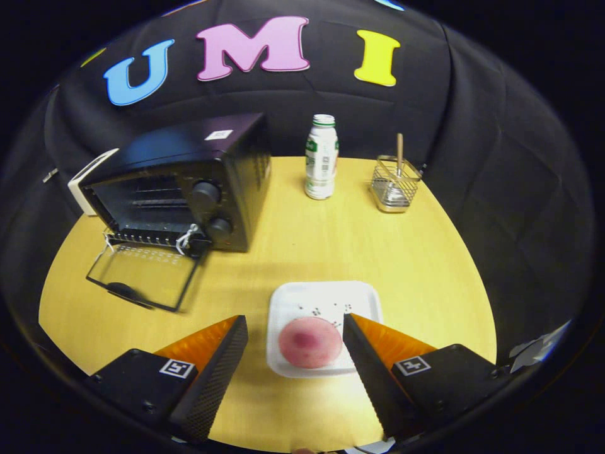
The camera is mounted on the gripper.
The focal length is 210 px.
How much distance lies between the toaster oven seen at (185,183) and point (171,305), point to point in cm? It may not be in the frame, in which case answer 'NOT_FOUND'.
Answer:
21.0
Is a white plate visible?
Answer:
Yep
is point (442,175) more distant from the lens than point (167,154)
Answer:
Yep
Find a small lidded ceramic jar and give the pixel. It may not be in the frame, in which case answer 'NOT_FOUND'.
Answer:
NOT_FOUND
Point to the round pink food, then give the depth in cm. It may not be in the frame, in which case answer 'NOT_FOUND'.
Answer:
(310,342), 22.4 centimetres
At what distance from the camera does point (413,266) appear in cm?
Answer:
32.3
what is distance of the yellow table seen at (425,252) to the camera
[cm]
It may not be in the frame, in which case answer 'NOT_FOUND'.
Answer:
34.8
